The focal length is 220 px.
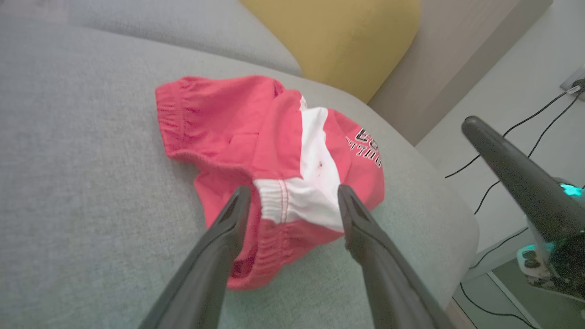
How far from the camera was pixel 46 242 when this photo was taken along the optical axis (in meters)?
0.106

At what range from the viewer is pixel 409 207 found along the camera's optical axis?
0.336m

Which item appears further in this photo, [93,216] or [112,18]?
[112,18]

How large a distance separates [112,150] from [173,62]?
0.636 feet

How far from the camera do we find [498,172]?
12.5 cm

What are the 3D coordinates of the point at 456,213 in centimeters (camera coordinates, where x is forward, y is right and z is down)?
(40.7, 30.2, 7.2)

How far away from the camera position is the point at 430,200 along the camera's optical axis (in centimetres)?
39.0

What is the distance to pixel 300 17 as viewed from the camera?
28.80 inches

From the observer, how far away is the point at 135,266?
12.0 centimetres

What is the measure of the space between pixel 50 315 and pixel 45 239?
0.038 m

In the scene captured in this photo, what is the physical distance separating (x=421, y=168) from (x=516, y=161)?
15.30 inches

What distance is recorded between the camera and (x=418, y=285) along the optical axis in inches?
2.37

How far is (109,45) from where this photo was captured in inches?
10.14

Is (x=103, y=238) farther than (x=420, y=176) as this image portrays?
No

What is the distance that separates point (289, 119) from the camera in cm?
18.2

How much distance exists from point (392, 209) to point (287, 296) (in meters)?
0.208

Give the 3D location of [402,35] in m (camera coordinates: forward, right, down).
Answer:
(0.756, 0.377, -0.479)

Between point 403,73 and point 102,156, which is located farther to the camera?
point 403,73

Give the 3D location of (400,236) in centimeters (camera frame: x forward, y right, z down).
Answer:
(27.3, 13.2, 7.6)

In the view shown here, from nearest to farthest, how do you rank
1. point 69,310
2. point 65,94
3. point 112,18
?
point 69,310
point 65,94
point 112,18

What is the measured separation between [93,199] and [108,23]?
46.3 centimetres

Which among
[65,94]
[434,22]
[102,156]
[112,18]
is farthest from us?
[434,22]

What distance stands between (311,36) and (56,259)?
79.2 centimetres
